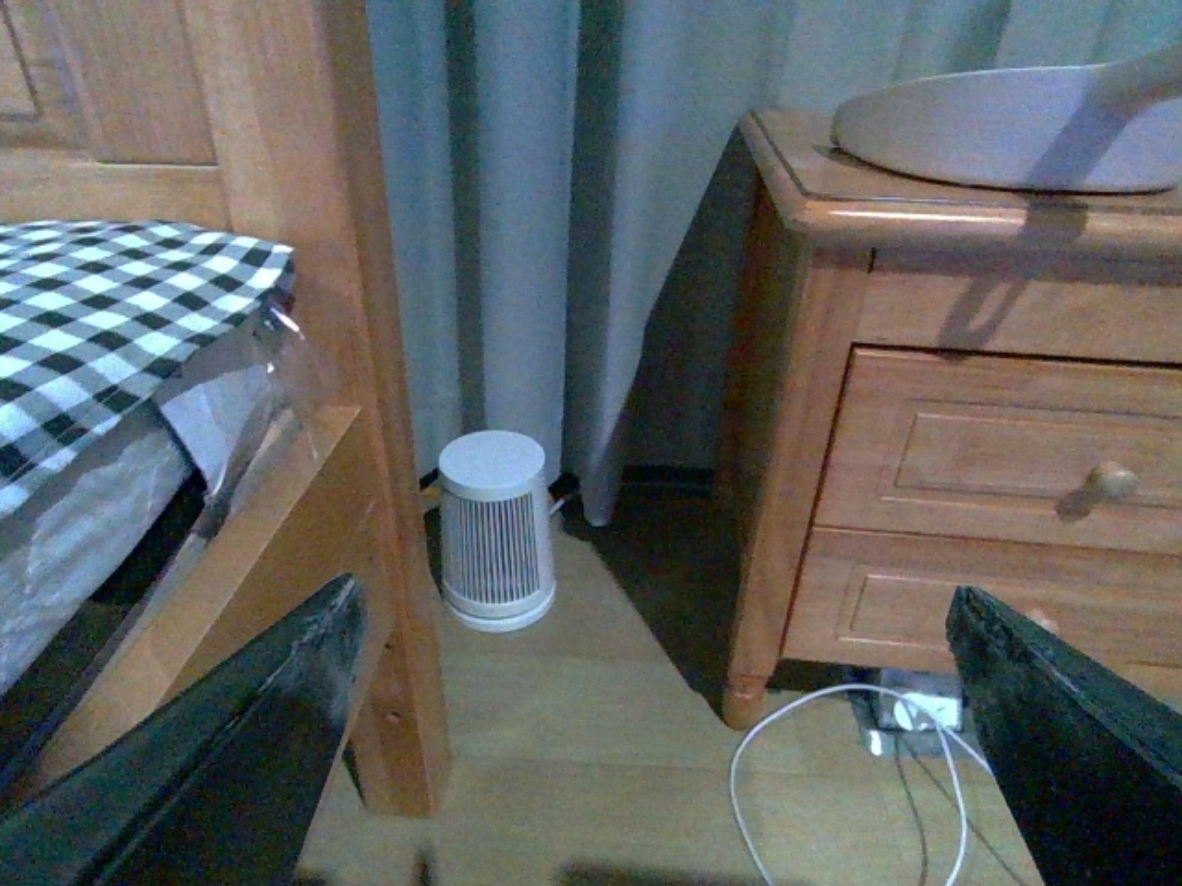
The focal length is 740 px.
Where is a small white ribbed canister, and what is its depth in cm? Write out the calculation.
Position in the image: (495, 528)
Edge pixels: (492, 430), (503, 633)
Size in pixels = sqrt((503 - 492)^2 + (633 - 430)^2) = 203 px
Physical size: about 22.7 cm
Distance = focal length * physical size / size in pixels = 740 * 22.7 / 203 = 82.7 cm
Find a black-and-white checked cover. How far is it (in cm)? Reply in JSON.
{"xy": [111, 305], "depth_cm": 25.9}
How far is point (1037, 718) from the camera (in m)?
0.083
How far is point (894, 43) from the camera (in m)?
0.677
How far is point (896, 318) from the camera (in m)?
0.444
